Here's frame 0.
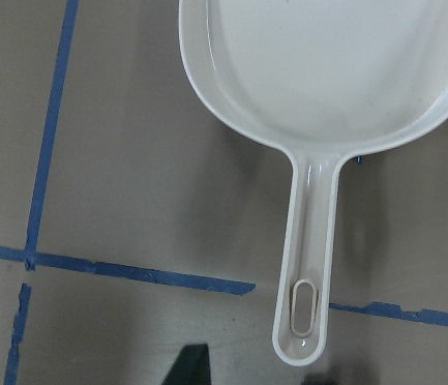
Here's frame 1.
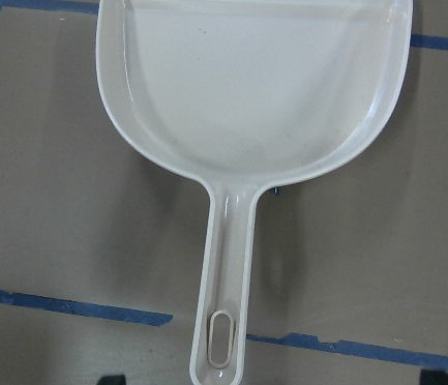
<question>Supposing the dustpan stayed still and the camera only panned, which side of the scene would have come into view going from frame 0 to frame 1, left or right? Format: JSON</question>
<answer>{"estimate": "right"}</answer>
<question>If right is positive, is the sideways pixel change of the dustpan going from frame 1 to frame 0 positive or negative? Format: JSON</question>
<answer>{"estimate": "positive"}</answer>
